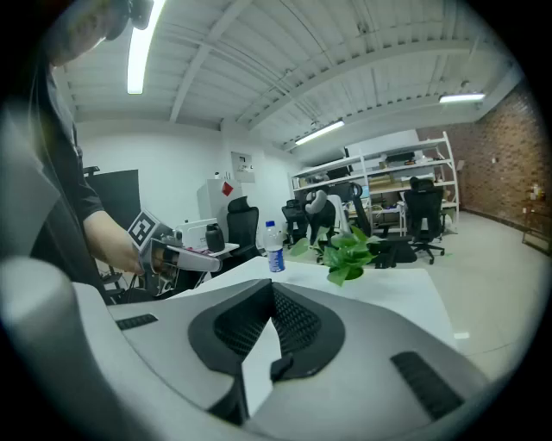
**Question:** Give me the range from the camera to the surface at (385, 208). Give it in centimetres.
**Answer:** Its depth is about 223 centimetres.

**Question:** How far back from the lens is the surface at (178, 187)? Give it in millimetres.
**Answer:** 1632 millimetres, roughly.

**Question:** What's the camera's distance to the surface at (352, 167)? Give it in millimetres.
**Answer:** It's 4898 millimetres away.

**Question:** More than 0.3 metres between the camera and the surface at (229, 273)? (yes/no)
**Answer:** yes

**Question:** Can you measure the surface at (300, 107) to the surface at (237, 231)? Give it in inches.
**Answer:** About 100 inches.

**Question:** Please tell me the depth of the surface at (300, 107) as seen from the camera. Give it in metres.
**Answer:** 2.06 metres or so.

